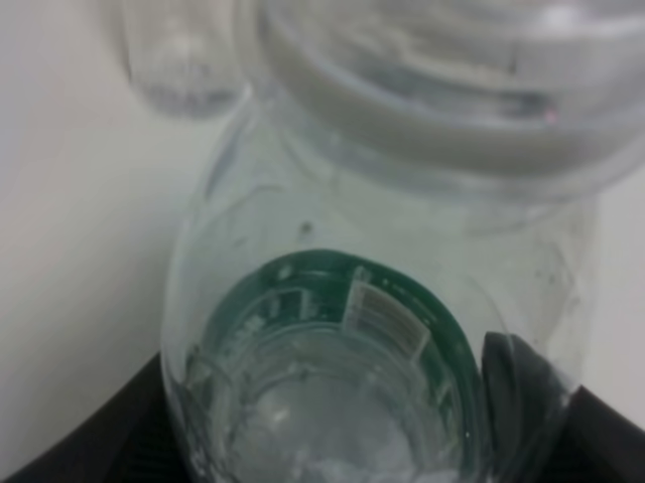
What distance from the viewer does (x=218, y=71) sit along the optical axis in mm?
280

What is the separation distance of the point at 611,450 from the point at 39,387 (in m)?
0.164

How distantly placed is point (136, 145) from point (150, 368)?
18.0cm

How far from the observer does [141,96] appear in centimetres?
28.3

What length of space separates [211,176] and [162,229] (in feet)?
0.139

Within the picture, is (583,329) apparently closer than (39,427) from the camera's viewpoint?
No

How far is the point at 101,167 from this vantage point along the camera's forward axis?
0.252 metres

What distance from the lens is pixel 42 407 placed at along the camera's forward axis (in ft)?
0.602

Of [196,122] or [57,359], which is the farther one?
[196,122]

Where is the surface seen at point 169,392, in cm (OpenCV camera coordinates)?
(-2.8, 2.7, 11.3)

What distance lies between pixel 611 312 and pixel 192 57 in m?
0.208

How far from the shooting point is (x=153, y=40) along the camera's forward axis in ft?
0.882

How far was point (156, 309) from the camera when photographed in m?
0.212

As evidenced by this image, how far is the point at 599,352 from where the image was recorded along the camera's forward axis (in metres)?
0.232

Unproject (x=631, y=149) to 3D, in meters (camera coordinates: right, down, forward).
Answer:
(0.163, -0.050, 0.321)

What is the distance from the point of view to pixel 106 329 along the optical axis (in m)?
0.204

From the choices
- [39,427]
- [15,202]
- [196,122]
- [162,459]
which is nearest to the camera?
[162,459]
